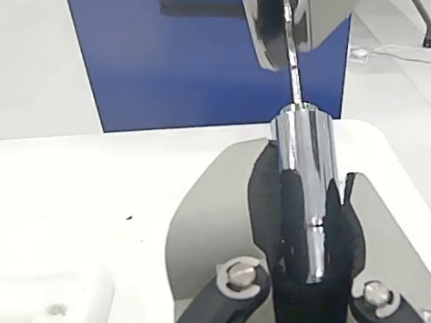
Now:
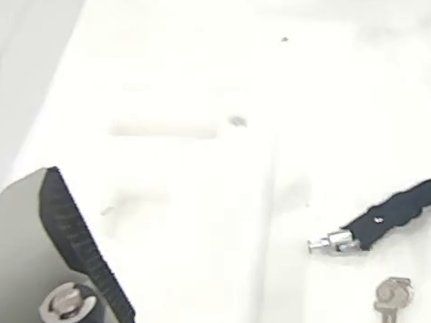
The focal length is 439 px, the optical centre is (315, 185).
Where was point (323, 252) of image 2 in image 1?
out of view
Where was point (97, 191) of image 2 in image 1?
out of view
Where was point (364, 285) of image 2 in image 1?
out of view
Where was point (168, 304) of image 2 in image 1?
out of view
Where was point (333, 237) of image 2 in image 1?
out of view
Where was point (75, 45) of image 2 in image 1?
out of view
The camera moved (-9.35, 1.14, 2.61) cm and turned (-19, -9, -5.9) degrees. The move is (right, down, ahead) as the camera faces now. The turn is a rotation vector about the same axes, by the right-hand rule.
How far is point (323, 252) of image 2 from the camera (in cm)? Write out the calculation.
In image 1: out of view, so can't triangulate
Depth ~ 34.9 cm
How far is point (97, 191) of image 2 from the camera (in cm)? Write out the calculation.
In image 1: out of view, so can't triangulate
Depth ~ 33.9 cm
